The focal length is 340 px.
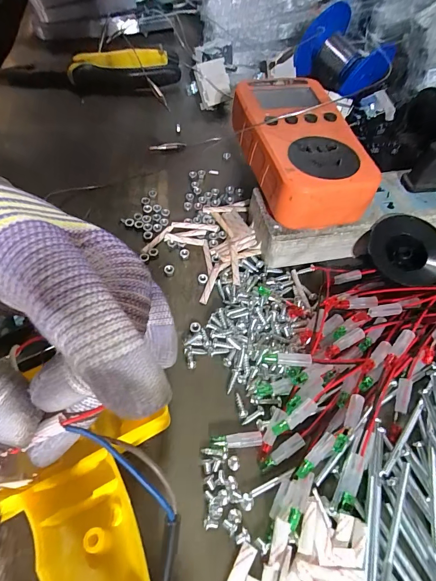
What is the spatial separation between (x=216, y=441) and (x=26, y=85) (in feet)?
1.208

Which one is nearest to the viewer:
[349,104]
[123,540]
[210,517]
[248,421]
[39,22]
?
[123,540]

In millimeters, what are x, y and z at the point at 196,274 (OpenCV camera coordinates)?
(-15, -11, 231)

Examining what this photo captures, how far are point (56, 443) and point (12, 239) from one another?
0.075m

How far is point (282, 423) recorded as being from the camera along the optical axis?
17.2cm

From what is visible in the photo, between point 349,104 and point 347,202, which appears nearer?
point 347,202

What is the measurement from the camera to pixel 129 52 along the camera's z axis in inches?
13.22

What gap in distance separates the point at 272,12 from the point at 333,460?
41.1 centimetres

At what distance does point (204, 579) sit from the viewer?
0.148 metres

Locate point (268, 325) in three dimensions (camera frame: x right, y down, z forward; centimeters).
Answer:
(3.1, 2.1, 20.6)

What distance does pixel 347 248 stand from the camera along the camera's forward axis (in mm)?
232

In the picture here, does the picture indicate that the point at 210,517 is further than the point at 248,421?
No

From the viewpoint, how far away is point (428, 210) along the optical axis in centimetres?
23.0

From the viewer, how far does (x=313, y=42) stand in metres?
0.326

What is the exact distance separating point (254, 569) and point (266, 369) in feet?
0.303

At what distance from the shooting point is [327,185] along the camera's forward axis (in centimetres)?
18.5

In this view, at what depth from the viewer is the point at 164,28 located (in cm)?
39.8

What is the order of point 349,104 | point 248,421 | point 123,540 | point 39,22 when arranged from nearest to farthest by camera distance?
1. point 123,540
2. point 248,421
3. point 349,104
4. point 39,22

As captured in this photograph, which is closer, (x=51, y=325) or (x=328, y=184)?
(x=51, y=325)

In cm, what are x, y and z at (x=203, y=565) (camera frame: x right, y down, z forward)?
(-0.6, 12.3, 15.1)

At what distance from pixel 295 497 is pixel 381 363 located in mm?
85

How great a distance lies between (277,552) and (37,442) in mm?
115

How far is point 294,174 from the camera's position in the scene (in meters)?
0.188
